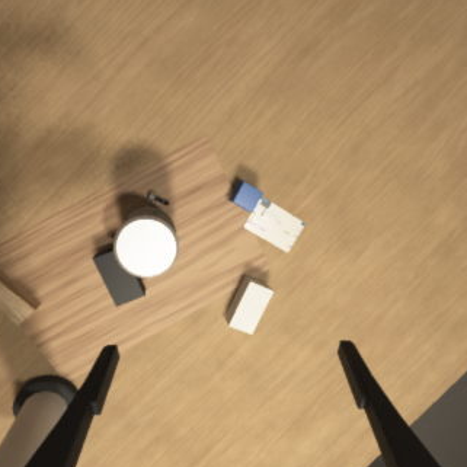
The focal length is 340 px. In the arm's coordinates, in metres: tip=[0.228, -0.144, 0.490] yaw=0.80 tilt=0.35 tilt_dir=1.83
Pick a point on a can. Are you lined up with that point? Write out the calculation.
Can: at (146, 243)
Spot straight below the gripper: (177, 215)
Offset right in the picture ≈ -0.042 m
Offset up in the picture ≈ -0.017 m
Picture right, in the arm's axes = (cos(yaw), sin(yaw)) = (cos(0.80), sin(0.80)) = (0.697, 0.717)
Picture up, in the arm's axes = (-sin(yaw), cos(yaw)) = (-0.717, 0.697)
Move = offset right × picture right + offset up × picture up = -0.042 × (0.697, 0.717) + (-0.017) × (-0.717, 0.697) = (-0.017, -0.042) m
New position = tip + move = (0.228, -0.144) + (-0.017, -0.042) = (0.211, -0.186) m
Distance to move = √((-0.017)² + (-0.042)²) = 0.045 m
Lined up (within 0.02 m)? 0.045 ≥ 0.02, so no
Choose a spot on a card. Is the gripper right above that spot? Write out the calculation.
Card: at (274, 224)
Spot straight below the gripper: (177, 215)
Offset right in the picture ≈ 0.148 m
Offset up in the picture ≈ -0.020 m
Picture right, in the arm's axes = (cos(yaw), sin(yaw)) = (cos(0.80), sin(0.80)) = (0.697, 0.717)
Picture up, in the arm's axes = (-sin(yaw), cos(yaw)) = (-0.717, 0.697)
Move = offset right × picture right + offset up × picture up = 0.148 × (0.697, 0.717) + (-0.020) × (-0.717, 0.697) = (0.117, 0.092) m
New position = tip + move = (0.228, -0.144) + (0.117, 0.092) = (0.345, -0.052) m
Distance to move = √(0.117² + 0.092²) = 0.149 m
Lined up (within 0.02 m)? 0.149 ≥ 0.02, so no
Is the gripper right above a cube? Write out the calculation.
Cube: at (246, 195)
Spot straight below the gripper: (177, 215)
Offset right in the picture ≈ 0.095 m
Offset up in the picture ≈ 0.028 m
Picture right, in the arm's axes = (cos(yaw), sin(yaw)) = (cos(0.80), sin(0.80)) = (0.697, 0.717)
Picture up, in the arm's axes = (-sin(yaw), cos(yaw)) = (-0.717, 0.697)
Move = offset right × picture right + offset up × picture up = 0.095 × (0.697, 0.717) + 0.028 × (-0.717, 0.697) = (0.046, 0.088) m
New position = tip + move = (0.228, -0.144) + (0.046, 0.088) = (0.274, -0.056) m
Distance to move = √(0.046² + 0.088²) = 0.099 m
Lined up (within 0.02 m)? 0.099 ≥ 0.02, so no
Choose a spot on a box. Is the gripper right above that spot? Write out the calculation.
Box: at (118, 278)
Spot straight below the gripper: (177, 215)
Offset right in the picture ≈ -0.087 m
Offset up in the picture ≈ -0.080 m
Picture right, in the arm's axes = (cos(yaw), sin(yaw)) = (cos(0.80), sin(0.80)) = (0.697, 0.717)
Picture up, in the arm's axes = (-sin(yaw), cos(yaw)) = (-0.717, 0.697)
Move = offset right × picture right + offset up × picture up = -0.087 × (0.697, 0.717) + (-0.080) × (-0.717, 0.697) = (-0.003, -0.118) m
New position = tip + move = (0.228, -0.144) + (-0.003, -0.118) = (0.225, -0.262) m
Distance to move = √((-0.003)² + (-0.118)²) = 0.118 m
Lined up (within 0.02 m)? 0.118 ≥ 0.02, so no
